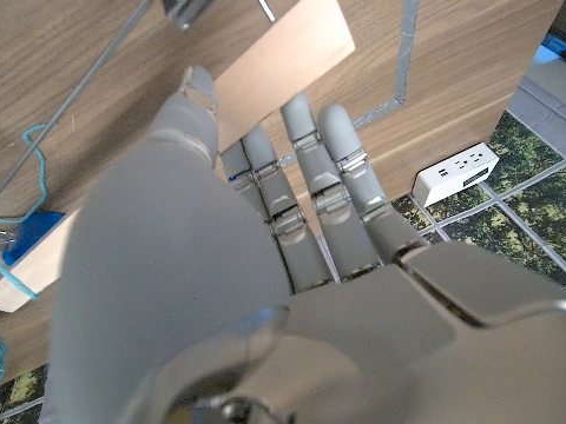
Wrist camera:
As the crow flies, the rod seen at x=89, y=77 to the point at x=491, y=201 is 70 cm.
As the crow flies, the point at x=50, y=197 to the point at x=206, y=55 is 25 cm.
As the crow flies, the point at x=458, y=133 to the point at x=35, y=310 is 84 cm.
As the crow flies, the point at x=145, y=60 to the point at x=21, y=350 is 70 cm.
